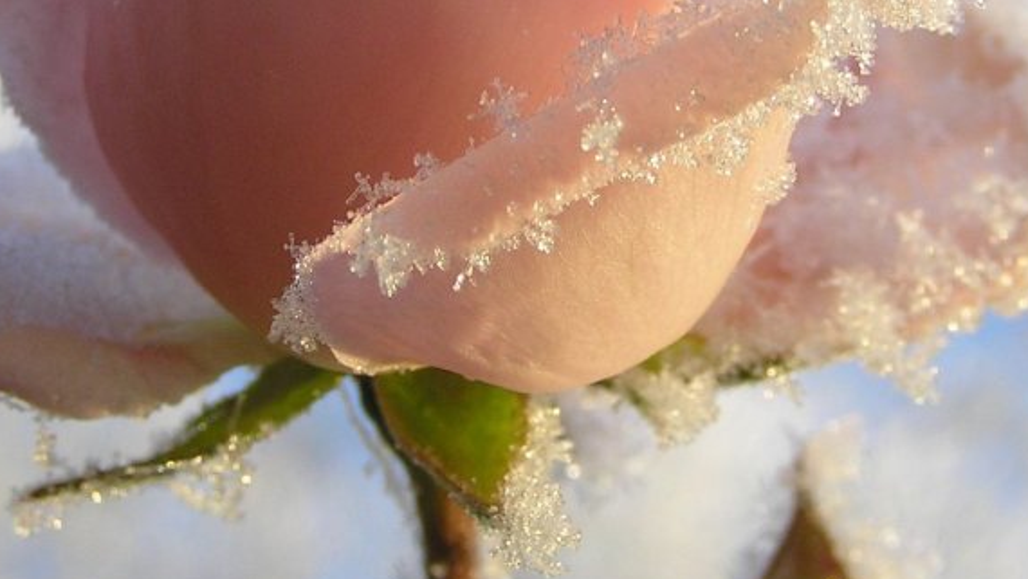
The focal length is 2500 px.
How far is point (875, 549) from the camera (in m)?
0.164
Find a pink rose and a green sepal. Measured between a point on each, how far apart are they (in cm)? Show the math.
Pink rose: pixel (491, 29), depth ≈ 11.5 cm
Green sepal: pixel (208, 430), depth ≈ 14.3 cm
Offset in the image plane ≈ 2.7 cm
Depth offset = 14.3 - 11.5 = 2.8 cm
Total distance = sqrt(offset in the image plane^2 + depth offset^2) = sqrt(2.7^2 + 2.8^2) = 3.9 cm
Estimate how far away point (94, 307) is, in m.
0.144
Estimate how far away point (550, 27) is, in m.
0.116
